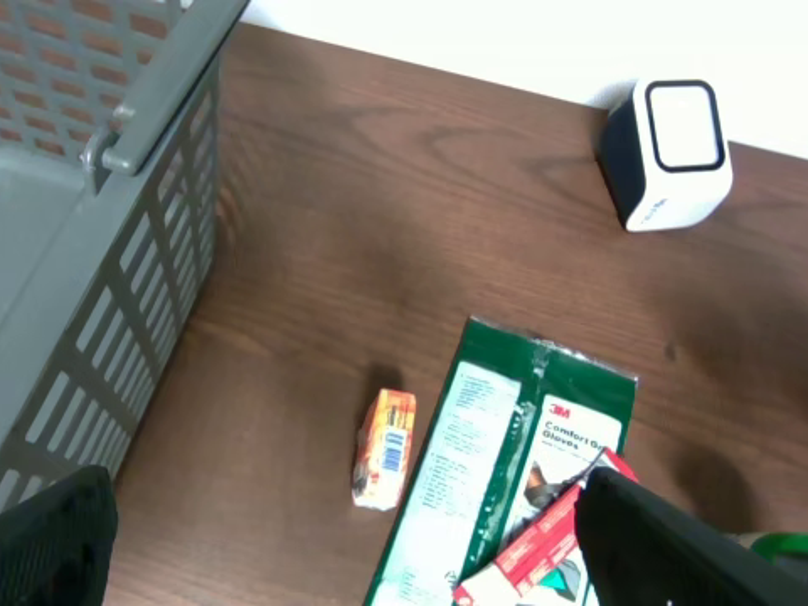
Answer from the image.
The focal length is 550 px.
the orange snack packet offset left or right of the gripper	2.9 cm right
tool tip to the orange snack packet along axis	21.7 cm
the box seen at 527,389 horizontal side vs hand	right
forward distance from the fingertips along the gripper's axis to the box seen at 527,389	28.1 cm
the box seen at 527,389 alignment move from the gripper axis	14.4 cm right; 17.4 cm down
